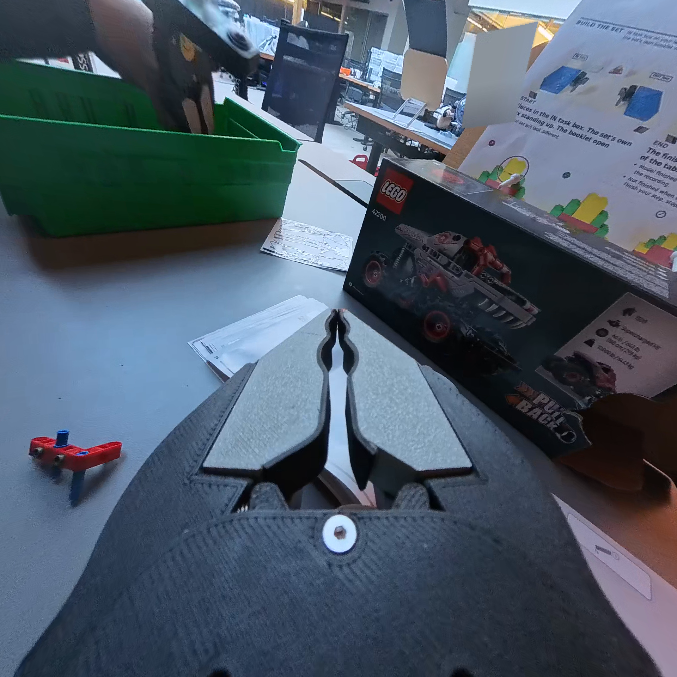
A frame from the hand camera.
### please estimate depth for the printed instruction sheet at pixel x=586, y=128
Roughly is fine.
Approx. 28 cm

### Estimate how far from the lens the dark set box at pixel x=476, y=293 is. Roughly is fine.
Approx. 23 cm

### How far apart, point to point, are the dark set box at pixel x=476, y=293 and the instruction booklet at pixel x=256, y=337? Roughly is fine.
Approx. 19 cm

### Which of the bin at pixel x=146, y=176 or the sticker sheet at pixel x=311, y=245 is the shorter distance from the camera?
The bin

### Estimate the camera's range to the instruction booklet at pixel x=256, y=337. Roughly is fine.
Approx. 25 cm

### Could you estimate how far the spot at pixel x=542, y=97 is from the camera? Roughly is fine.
Approx. 30 cm

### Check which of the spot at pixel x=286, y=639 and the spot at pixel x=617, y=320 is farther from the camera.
The spot at pixel x=617, y=320

